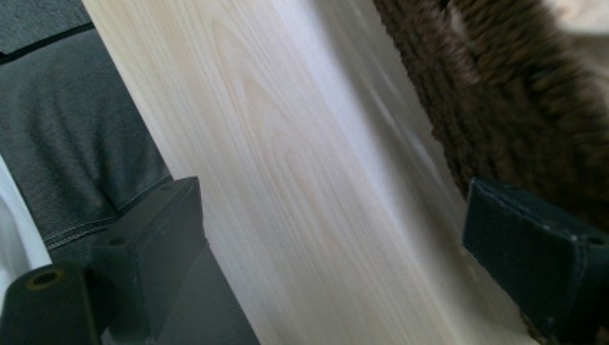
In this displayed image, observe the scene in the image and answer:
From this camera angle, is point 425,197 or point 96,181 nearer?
point 425,197

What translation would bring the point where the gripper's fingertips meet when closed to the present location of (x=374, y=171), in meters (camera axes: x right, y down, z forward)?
(0.034, -0.007, 0.080)

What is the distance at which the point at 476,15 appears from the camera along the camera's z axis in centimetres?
9.7

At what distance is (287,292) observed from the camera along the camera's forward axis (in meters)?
0.198

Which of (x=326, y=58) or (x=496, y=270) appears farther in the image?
(x=326, y=58)

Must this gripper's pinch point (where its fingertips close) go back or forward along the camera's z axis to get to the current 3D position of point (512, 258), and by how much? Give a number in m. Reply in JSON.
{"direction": "back", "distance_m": 0.037}

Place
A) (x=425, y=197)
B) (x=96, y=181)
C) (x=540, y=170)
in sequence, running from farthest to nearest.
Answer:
(x=96, y=181)
(x=425, y=197)
(x=540, y=170)

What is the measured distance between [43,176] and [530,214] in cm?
35.1

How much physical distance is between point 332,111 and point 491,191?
123 millimetres

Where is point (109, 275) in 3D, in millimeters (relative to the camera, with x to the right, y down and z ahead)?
(-38, 20, 61)

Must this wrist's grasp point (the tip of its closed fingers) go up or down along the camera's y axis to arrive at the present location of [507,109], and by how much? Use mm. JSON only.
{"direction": "up", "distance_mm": 27}

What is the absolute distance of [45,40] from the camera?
37.8 cm

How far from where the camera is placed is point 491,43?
9.5 centimetres

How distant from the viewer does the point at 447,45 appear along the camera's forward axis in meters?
0.124

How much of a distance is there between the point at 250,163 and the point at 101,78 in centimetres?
19.5

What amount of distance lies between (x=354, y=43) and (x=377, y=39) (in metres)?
0.014

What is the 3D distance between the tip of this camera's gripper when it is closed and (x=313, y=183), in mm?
83

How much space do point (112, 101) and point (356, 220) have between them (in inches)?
9.81

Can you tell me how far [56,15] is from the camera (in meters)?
0.917

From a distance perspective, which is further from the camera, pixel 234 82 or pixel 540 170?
pixel 234 82

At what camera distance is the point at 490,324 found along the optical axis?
0.189 meters

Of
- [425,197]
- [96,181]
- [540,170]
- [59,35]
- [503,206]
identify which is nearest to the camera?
[503,206]

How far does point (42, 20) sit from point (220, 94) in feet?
3.606

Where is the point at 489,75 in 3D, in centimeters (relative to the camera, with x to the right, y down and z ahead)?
(6.2, -3.2, 10.4)

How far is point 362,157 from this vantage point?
0.193 m

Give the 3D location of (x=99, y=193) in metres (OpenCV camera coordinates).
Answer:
(-0.198, 0.021, 0.301)

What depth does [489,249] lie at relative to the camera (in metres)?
0.083
